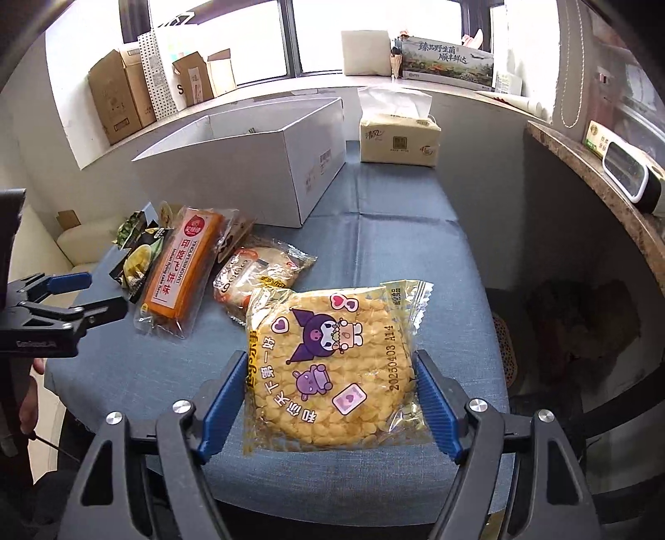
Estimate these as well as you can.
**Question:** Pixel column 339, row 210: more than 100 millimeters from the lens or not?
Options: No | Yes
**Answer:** Yes

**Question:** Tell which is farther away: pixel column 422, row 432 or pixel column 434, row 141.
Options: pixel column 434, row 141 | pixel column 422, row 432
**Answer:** pixel column 434, row 141

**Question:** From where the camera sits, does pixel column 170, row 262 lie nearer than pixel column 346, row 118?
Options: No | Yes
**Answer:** Yes

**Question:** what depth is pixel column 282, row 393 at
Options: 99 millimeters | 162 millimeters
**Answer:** 99 millimeters

